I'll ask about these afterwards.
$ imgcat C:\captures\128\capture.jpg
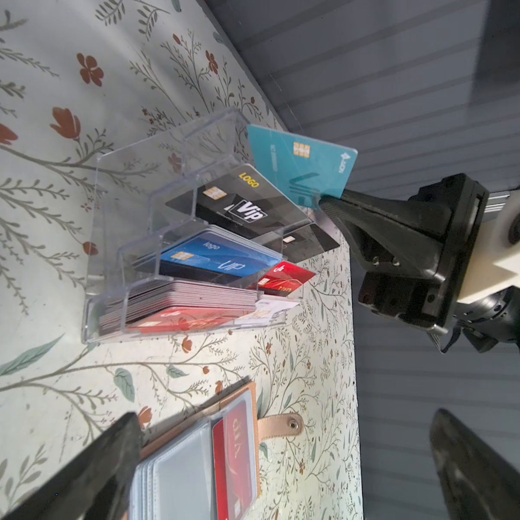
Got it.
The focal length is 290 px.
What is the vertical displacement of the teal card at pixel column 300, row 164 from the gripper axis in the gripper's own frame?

up by 2.4 inches

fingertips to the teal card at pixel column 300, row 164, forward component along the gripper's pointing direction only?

4.0 inches

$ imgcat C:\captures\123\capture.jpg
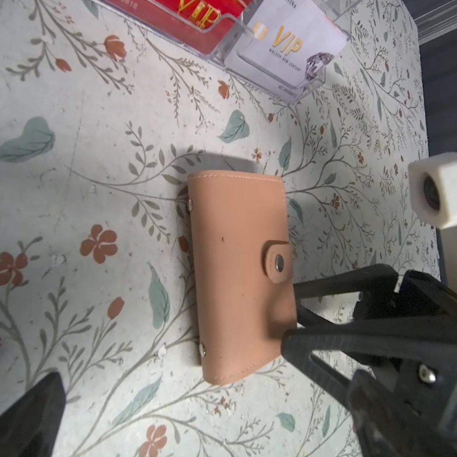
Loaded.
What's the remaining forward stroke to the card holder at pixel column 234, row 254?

2.8 inches

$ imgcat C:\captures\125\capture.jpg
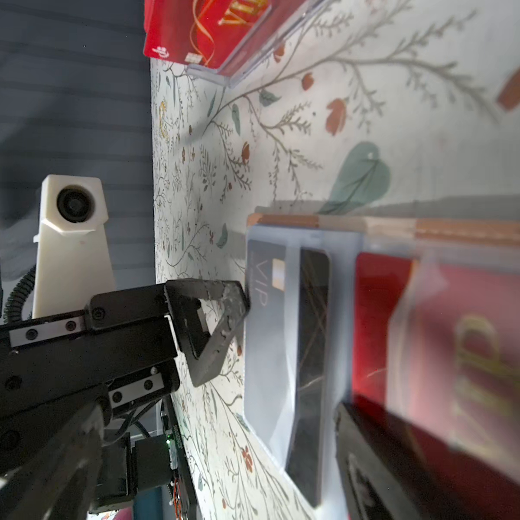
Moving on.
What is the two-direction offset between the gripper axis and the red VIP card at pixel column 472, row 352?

right by 2.2 inches, up by 1.6 inches

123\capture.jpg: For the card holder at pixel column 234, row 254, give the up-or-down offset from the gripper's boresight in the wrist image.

up by 0.1 inches

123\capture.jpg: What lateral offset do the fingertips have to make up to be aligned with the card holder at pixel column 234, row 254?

right by 0.7 inches

